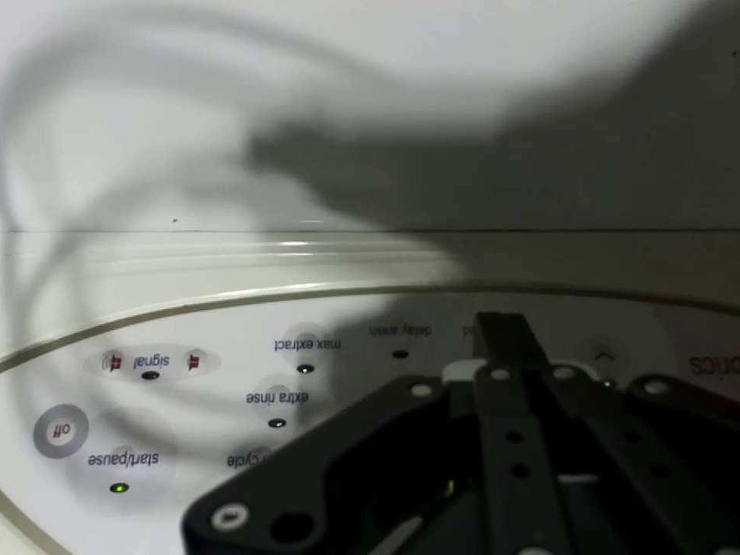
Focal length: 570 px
Guess how far point (235, 393) is from the lens. Answer in a sentence.
Answer:
It's about 21.0 cm away.
which is deeper point (195, 38) or point (605, 420)
Answer in a sentence.
Answer:
Point (195, 38) is the more distant one.
please estimate depth for point (650, 137)
Answer in a sentence.
Answer:
Point (650, 137) sits about 20.7 cm away.
Distance of point (650, 137) relative to point (624, 89)? Tell me briefly.
Answer:
roughly 2.5 cm
What depth would a depth sensor at the camera report for point (40, 25)? Answer in a sentence.
Answer:
The depth is 18.1 cm.
From this vantage point, how far off is point (624, 89)? Tell me briefly.
Answer:
19.4 cm, roughly.
